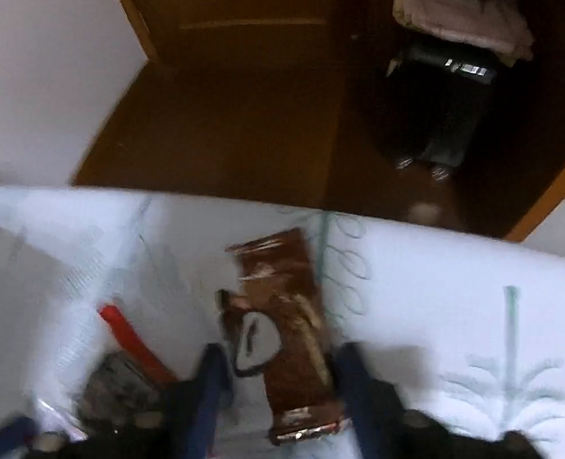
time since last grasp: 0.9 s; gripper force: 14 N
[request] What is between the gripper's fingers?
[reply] a brown wrapped bar
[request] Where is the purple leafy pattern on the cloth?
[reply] The leafy pattern on the cloth is green, not purple.
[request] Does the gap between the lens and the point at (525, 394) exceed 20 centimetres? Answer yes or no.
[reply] No
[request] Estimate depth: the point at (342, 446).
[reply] ~11.3 centimetres
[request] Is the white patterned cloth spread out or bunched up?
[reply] spread out
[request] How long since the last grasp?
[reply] It has been 0.9 s since the last grasp.
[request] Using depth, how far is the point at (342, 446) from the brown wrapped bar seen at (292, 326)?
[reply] ~5.1 centimetres
